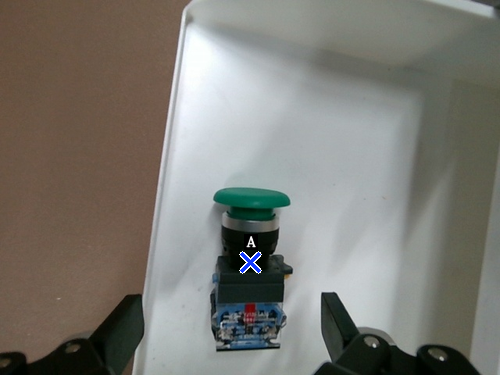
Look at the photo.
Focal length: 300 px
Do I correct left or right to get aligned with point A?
right
